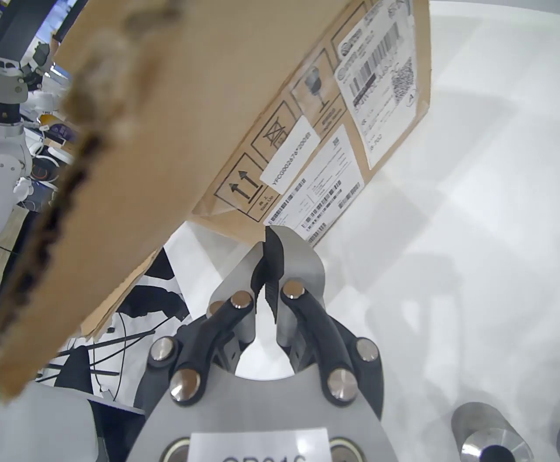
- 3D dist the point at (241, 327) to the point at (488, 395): 20.1 centimeters.
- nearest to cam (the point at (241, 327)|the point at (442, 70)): The point at (241, 327).
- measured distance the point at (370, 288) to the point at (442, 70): 27.3 centimeters.
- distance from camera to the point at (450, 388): 15.4 centimeters.
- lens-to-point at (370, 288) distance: 20.7 centimeters.
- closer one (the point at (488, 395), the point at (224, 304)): The point at (224, 304).
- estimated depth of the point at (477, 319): 15.7 centimeters.
